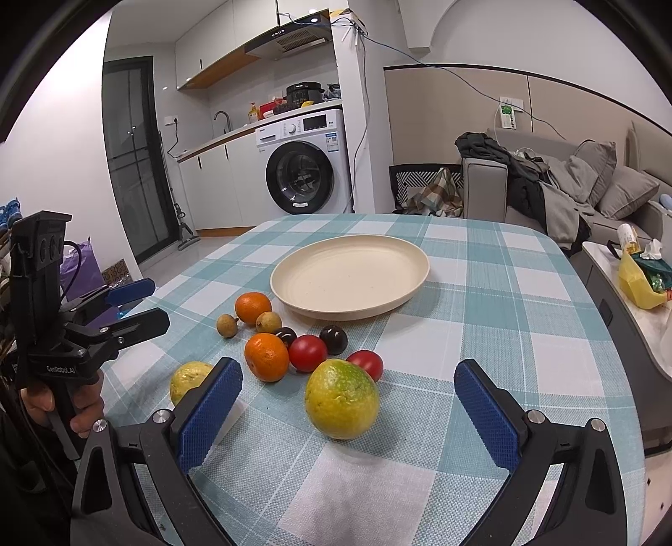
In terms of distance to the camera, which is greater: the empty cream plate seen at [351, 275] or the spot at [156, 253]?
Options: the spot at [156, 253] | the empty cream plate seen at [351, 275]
the spot at [156, 253]

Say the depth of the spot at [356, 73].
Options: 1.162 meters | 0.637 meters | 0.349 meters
1.162 meters

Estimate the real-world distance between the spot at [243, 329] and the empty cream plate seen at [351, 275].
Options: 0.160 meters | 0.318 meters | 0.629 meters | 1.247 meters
0.160 meters

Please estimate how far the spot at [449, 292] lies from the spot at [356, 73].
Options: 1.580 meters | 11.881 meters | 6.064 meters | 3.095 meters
1.580 meters

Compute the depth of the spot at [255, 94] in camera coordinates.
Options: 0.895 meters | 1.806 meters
1.806 meters

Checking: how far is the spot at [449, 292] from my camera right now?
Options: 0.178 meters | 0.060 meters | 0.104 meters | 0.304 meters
0.304 meters

